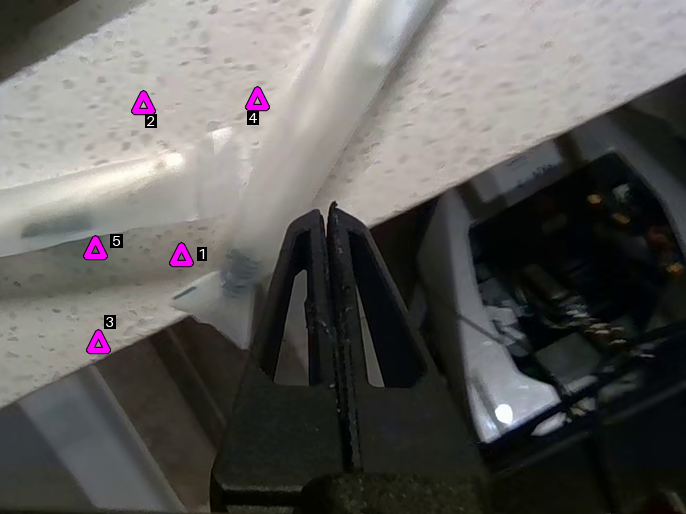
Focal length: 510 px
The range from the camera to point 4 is 20.2cm.
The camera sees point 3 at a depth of 22.2cm.
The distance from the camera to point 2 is 19.9cm.
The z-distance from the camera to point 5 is 21.1cm.
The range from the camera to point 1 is 21.5cm.
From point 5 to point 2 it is 6.5cm.
